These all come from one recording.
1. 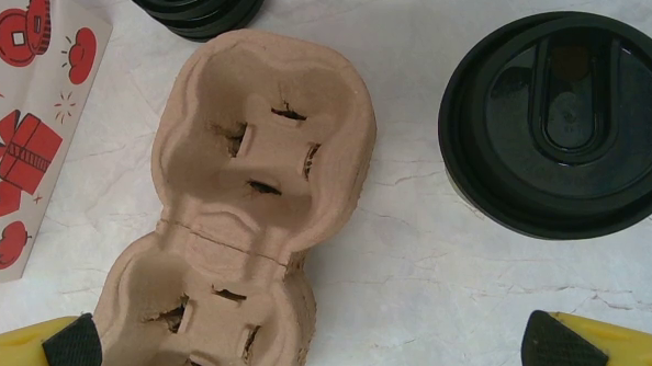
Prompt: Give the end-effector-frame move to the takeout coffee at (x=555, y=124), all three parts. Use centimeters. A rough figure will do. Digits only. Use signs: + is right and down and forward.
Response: (9, -2, 8)

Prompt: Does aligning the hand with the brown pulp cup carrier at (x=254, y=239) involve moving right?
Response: no

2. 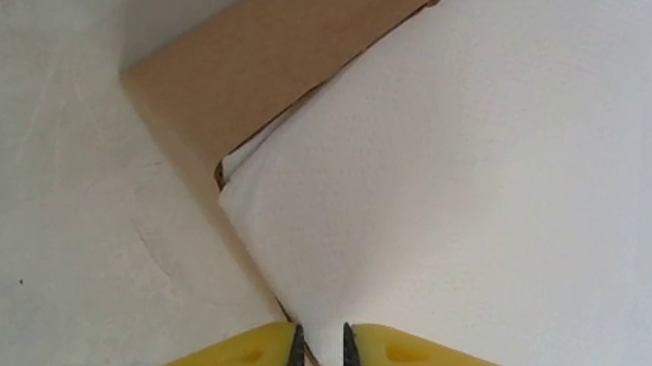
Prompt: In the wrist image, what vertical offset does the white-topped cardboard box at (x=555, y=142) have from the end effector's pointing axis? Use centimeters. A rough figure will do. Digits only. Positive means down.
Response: -2

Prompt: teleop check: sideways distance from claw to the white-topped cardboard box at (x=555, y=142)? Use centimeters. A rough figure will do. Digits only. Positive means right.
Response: 4

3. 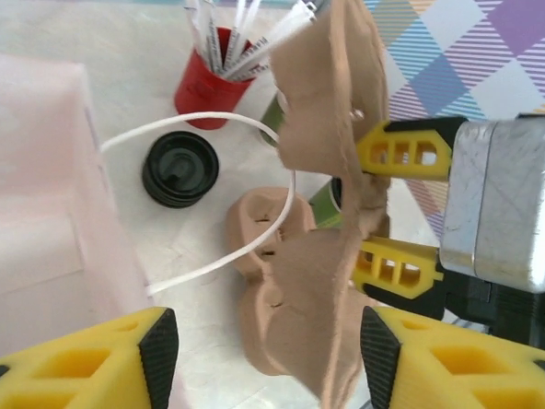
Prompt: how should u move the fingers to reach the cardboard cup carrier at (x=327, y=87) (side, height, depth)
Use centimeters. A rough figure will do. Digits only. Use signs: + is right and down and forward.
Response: (2, -4, 9)

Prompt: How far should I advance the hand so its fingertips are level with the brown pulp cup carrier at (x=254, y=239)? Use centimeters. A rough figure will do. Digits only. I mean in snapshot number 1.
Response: 10

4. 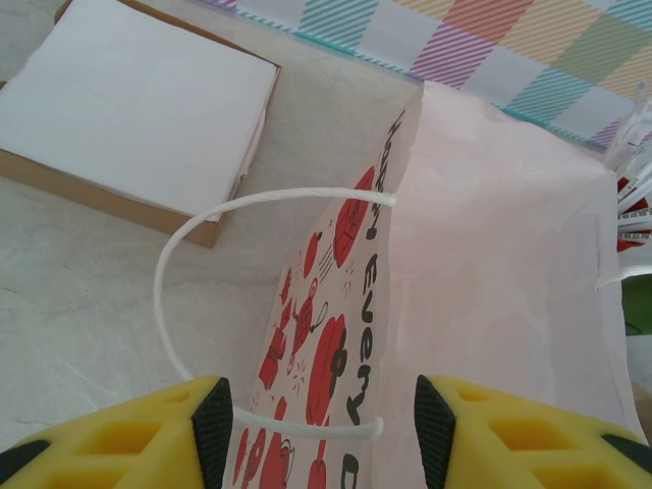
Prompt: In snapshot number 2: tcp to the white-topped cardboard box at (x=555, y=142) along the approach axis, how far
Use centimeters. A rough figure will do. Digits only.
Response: 3

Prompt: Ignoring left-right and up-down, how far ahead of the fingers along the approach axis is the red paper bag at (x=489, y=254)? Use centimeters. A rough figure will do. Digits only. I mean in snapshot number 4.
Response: 17

